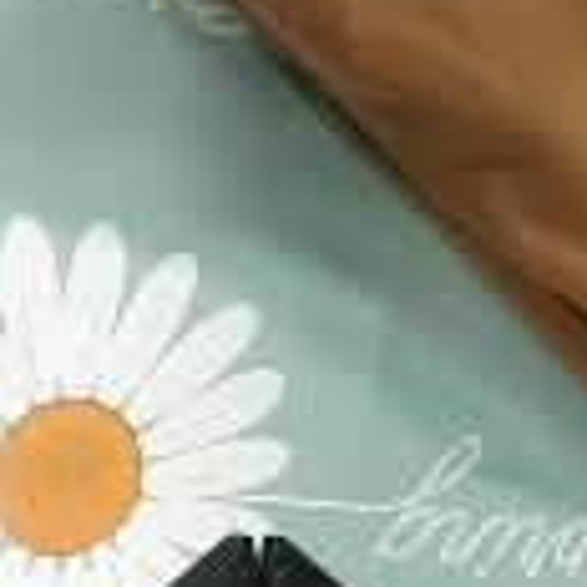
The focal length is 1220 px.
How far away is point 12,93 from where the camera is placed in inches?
10.65

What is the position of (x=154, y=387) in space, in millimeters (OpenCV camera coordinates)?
(-34, 23, 293)

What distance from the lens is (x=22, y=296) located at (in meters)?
0.28

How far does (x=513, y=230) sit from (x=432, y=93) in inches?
1.82

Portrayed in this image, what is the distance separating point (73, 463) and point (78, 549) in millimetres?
21

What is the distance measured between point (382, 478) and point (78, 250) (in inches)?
4.22

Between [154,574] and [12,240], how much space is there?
90 millimetres

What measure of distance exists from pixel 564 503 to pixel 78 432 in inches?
6.22

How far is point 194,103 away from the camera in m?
0.29

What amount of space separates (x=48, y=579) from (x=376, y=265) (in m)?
0.12

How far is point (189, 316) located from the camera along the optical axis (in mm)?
297

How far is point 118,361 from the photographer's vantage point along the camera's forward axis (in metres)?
0.29

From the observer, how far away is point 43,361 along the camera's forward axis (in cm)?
27.9

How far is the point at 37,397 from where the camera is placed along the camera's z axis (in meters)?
0.28

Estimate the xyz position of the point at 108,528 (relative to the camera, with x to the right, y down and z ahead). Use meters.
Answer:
(-0.045, 0.057, 0.291)

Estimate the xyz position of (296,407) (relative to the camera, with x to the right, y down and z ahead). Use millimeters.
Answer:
(1, 30, 314)

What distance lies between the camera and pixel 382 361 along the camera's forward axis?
327 millimetres

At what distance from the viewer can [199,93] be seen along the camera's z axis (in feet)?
0.96
